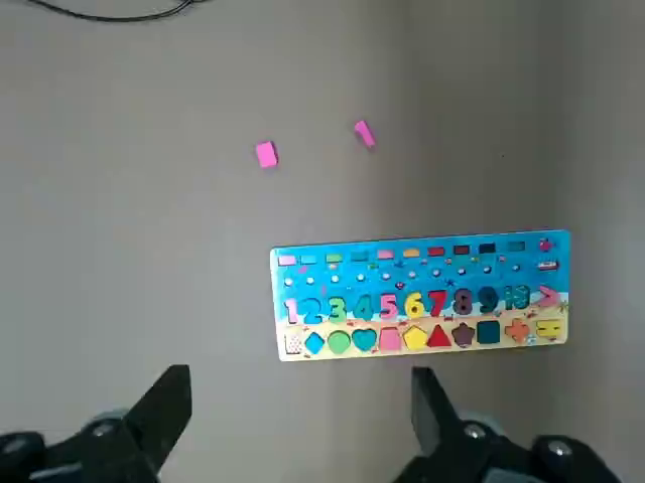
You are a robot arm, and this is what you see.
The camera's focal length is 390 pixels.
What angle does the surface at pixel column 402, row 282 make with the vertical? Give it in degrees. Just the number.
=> 89
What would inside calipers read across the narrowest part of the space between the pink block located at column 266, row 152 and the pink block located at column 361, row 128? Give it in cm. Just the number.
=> 11
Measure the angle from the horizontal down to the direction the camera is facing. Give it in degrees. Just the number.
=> 83
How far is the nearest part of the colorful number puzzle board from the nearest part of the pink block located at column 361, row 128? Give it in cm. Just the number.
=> 14
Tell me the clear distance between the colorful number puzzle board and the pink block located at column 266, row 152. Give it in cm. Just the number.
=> 12
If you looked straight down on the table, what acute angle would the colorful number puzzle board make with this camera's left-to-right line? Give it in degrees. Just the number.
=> 4
